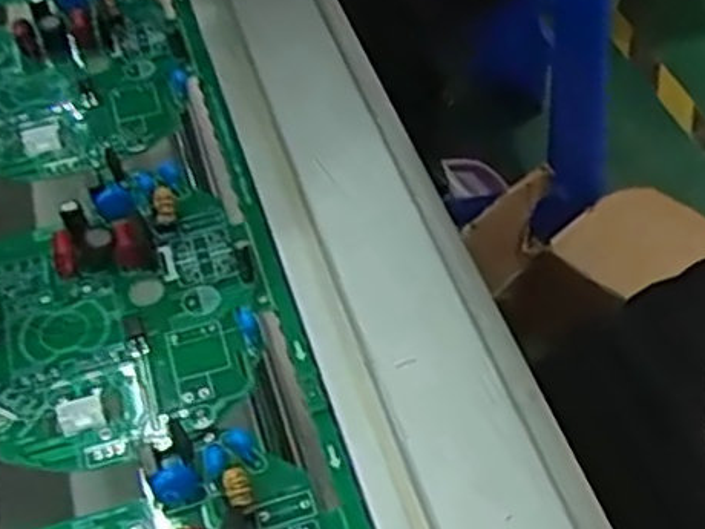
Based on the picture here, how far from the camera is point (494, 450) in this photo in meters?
0.216

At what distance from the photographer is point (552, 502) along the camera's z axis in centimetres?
20.8

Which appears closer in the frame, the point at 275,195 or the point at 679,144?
the point at 275,195

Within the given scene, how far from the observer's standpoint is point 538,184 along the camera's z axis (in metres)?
0.915

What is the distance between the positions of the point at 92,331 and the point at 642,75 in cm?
130.0

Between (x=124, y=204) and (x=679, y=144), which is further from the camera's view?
(x=679, y=144)

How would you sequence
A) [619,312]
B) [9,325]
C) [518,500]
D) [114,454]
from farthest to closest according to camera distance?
[619,312] → [9,325] → [114,454] → [518,500]

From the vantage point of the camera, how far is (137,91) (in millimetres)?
320

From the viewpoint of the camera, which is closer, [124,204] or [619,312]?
[124,204]

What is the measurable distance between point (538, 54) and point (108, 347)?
1.121 meters

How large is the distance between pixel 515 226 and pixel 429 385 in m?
0.713

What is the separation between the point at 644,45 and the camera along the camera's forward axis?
57.13 inches

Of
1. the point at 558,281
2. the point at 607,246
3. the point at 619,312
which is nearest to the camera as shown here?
the point at 619,312

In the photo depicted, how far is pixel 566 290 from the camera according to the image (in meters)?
1.014

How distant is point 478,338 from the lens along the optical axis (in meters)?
0.238

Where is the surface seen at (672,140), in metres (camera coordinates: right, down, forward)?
(0.451, -0.175, 1.354)

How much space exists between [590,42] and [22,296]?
2.607 ft

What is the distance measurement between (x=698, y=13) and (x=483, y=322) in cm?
139.1

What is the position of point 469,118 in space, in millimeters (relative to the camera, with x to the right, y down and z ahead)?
(179, -222, 1464)

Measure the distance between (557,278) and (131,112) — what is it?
0.763 m

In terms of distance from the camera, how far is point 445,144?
1475mm

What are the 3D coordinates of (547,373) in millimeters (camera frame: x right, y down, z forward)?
(96, 54, 472)

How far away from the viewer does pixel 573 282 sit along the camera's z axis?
1.019 meters
